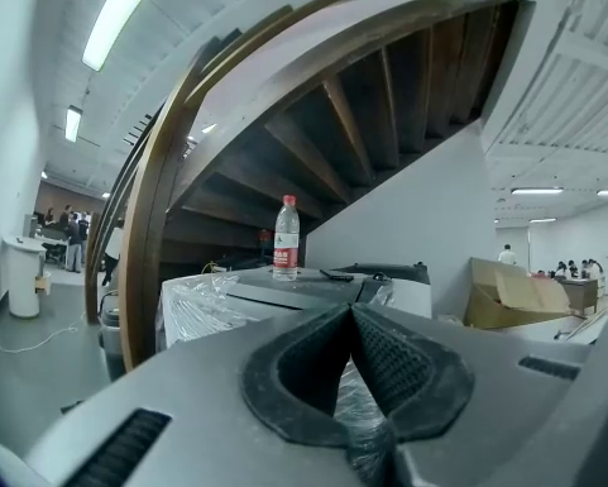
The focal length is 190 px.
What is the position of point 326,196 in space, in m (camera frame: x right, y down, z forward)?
(0.174, -0.368, 1.465)

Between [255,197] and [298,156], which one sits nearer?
[298,156]

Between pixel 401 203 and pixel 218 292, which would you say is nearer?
pixel 218 292

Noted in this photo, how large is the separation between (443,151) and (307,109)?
1322 mm

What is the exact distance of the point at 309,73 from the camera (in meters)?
0.50

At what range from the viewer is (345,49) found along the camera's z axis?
0.44 m

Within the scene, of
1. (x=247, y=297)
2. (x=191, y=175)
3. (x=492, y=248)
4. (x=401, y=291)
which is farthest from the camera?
(x=492, y=248)

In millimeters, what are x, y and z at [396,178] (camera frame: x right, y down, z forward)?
(775, -541, 1425)

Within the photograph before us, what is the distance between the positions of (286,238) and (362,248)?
48.01 inches

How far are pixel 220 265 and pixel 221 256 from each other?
16.5 cm

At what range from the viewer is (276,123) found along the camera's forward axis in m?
0.67

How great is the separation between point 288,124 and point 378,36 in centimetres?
50.3

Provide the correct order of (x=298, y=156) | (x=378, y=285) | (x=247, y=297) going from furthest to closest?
(x=298, y=156)
(x=378, y=285)
(x=247, y=297)

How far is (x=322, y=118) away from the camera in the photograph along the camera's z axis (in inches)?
28.86

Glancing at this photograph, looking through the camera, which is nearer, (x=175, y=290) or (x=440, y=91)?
(x=175, y=290)

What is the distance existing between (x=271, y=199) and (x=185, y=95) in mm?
724

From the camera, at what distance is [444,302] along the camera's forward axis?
1.29 metres

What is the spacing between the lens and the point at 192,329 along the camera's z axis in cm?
42.7

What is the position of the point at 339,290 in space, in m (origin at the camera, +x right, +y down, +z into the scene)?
(0.078, 0.108, 0.430)

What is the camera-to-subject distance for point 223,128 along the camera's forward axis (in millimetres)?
669

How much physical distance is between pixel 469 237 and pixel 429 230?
354 mm

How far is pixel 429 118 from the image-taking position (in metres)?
1.03

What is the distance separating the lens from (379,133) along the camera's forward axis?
965 mm
